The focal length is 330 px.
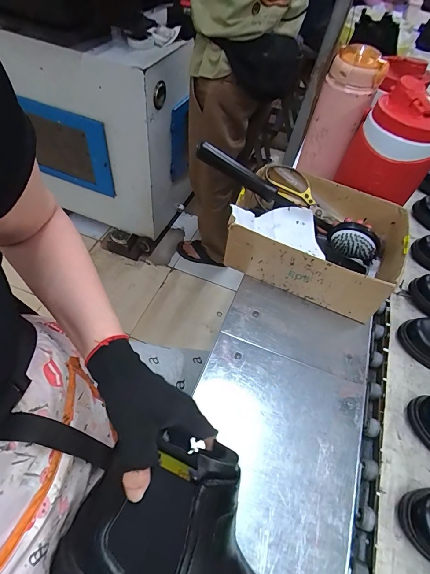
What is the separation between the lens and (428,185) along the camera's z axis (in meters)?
0.811

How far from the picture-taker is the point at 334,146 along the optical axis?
2.072ft

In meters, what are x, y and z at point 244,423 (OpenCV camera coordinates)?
(0.039, 0.182, 0.434)

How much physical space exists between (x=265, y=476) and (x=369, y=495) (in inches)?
6.16

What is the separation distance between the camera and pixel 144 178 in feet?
4.036

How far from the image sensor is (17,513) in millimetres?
257

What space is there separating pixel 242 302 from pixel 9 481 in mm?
383

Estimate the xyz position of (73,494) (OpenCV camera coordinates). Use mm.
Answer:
(-132, 193, 302)

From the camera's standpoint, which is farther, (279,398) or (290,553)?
(279,398)

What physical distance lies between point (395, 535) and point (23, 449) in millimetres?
434

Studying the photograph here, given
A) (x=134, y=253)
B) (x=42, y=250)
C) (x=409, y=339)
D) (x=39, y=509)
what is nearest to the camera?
(x=39, y=509)

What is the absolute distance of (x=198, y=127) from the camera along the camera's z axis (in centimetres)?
101.7

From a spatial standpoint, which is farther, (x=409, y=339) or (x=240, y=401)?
(x=409, y=339)

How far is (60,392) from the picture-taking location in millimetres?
307

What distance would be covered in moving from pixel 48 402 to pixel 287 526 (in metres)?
0.298

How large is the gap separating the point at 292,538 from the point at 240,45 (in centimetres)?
101.3

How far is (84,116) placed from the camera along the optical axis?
3.590 ft

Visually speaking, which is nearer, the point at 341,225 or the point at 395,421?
the point at 395,421

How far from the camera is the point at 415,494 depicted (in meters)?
0.409

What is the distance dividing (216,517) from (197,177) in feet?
3.518

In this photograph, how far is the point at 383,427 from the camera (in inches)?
18.56

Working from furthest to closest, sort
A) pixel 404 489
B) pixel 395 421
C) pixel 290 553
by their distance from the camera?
pixel 395 421, pixel 404 489, pixel 290 553

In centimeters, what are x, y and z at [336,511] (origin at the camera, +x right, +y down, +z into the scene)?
(14.2, 26.3, 38.2)
